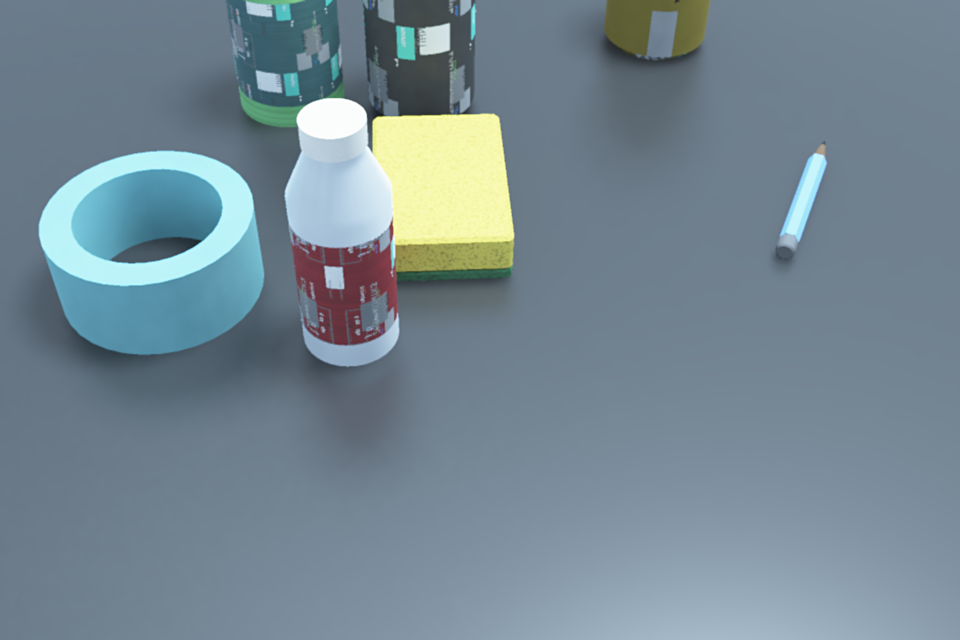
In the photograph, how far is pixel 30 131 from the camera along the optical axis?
72.4 cm

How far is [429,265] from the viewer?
0.623m

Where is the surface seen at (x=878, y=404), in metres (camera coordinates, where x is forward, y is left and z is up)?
(0.572, -0.196, -0.042)

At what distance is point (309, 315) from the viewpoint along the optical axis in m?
0.571

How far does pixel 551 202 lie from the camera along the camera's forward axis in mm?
681

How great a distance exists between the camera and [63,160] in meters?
0.703

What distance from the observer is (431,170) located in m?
0.654

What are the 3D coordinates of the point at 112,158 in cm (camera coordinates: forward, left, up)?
(70.5, 22.3, 9.8)

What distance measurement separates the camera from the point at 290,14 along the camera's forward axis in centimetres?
67.7

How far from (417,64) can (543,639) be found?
1.191 ft

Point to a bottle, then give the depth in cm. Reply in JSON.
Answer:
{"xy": [342, 237], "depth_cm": 52.6}

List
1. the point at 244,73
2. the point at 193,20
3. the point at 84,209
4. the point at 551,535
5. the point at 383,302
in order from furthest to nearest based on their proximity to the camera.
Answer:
the point at 193,20, the point at 244,73, the point at 84,209, the point at 383,302, the point at 551,535

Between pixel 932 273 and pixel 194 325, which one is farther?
pixel 932 273

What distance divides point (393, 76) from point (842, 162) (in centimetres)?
28.0

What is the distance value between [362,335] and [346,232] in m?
0.067

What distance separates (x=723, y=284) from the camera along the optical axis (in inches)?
24.91

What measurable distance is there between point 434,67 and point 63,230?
9.45 inches

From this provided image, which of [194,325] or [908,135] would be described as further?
[908,135]
